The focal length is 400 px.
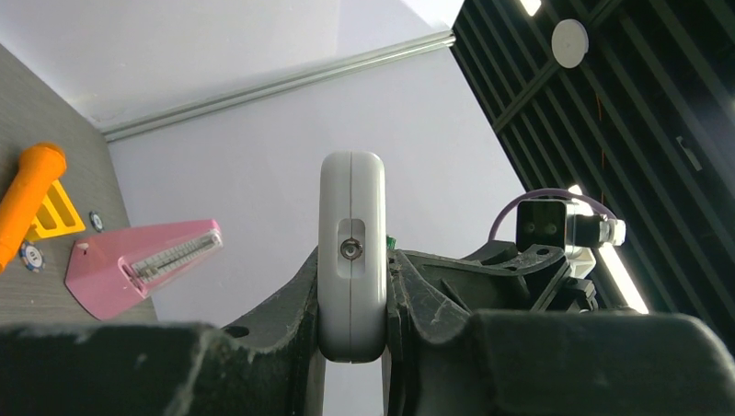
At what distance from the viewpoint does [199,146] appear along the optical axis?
3.146 ft

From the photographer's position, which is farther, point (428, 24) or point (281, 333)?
point (428, 24)

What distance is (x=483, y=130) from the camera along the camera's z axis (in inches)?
42.76

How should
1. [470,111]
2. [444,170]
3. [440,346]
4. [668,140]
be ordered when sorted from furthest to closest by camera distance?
1. [668,140]
2. [470,111]
3. [444,170]
4. [440,346]

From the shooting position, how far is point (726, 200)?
168.1cm

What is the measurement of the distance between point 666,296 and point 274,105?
223.4cm

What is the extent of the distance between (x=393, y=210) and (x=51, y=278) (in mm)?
675

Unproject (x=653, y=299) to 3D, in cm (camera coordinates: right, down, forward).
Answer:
(157.7, 50.5, 217.2)

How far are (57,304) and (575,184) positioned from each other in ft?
8.242

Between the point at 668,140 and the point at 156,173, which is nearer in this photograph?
the point at 156,173

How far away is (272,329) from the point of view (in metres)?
0.075

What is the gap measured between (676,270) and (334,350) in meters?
2.402

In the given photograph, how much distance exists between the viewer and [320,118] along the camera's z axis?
1.030 metres

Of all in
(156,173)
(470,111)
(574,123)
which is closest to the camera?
(156,173)

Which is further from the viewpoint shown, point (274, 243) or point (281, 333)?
point (274, 243)

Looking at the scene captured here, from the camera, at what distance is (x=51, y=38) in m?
0.651

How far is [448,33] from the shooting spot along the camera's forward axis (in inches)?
44.43

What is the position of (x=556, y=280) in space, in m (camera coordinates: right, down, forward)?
(0.115, 0.044, 0.242)

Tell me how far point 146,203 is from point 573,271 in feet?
2.962

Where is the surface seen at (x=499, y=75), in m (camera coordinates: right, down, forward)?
(0.892, -0.895, 2.680)

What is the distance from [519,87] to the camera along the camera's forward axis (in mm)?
2570

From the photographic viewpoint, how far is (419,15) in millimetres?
1003

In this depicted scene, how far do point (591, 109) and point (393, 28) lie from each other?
5.131 feet
